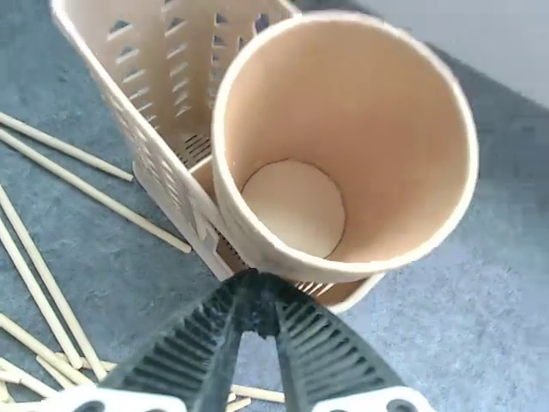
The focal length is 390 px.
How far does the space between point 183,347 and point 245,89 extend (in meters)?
0.073

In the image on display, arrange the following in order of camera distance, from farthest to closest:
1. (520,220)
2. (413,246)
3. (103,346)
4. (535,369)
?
(520,220), (535,369), (103,346), (413,246)

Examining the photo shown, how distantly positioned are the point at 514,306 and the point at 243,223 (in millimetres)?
314

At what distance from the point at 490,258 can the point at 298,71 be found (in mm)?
283

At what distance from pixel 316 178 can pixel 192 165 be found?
0.126 metres

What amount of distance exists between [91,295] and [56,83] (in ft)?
0.510

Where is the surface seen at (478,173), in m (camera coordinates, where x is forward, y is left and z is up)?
(0.352, -0.176, 0.030)

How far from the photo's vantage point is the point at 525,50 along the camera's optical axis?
1.109 feet

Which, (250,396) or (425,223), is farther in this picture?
(250,396)

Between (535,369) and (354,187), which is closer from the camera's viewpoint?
(354,187)

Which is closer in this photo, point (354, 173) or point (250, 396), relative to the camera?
point (354, 173)

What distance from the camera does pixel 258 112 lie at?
0.139 meters

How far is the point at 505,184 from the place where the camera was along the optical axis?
1.167 ft

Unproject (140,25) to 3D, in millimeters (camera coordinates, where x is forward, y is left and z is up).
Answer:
(170, 63, 79)

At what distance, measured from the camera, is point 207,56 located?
0.218 meters

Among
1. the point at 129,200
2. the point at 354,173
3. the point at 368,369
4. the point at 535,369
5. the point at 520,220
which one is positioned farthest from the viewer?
the point at 520,220

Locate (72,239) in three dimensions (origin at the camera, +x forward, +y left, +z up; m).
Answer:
(0.261, 0.143, -0.022)

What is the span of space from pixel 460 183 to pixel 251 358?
20.5cm

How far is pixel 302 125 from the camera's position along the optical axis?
161 millimetres

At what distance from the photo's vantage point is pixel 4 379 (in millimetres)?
230

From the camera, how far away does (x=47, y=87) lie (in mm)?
280

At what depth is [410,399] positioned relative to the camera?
75 millimetres

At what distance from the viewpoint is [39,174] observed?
0.873 feet
